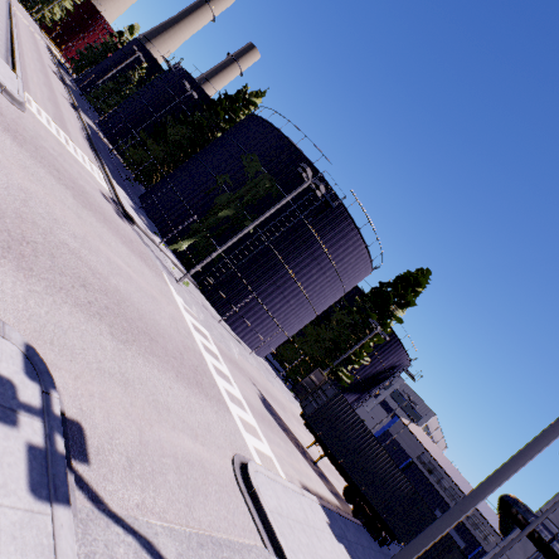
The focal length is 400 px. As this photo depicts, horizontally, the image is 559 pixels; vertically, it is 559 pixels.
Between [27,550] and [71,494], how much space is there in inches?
53.3

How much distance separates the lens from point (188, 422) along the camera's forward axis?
445 inches

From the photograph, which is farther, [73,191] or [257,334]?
[257,334]

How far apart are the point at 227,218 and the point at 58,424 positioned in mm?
24045

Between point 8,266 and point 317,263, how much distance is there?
24.6 m

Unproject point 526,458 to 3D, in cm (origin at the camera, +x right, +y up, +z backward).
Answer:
(395, -283, -722)

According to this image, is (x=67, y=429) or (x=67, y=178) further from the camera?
(x=67, y=178)

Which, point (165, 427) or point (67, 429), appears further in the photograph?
point (165, 427)

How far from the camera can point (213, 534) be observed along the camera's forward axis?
8.70m

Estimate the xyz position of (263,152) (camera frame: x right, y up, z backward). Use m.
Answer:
(-1.25, 9.74, -29.82)

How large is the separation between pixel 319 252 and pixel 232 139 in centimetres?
1167

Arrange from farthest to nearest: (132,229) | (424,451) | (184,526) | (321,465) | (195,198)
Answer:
(424,451)
(195,198)
(321,465)
(132,229)
(184,526)

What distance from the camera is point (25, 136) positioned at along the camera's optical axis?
14847mm

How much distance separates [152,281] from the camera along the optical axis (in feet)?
60.2

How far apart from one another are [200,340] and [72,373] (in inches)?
465

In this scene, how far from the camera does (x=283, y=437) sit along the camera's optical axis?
22025mm

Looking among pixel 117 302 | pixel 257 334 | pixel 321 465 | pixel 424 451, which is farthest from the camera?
pixel 424 451

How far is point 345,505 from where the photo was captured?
2526 cm

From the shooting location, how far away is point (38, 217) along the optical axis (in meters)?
10.8

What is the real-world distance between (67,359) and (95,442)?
1731 millimetres

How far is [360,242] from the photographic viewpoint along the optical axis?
31.7 meters

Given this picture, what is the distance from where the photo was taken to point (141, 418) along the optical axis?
8962 mm

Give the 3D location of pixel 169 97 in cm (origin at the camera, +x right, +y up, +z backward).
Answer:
(-1272, 2104, -4351)
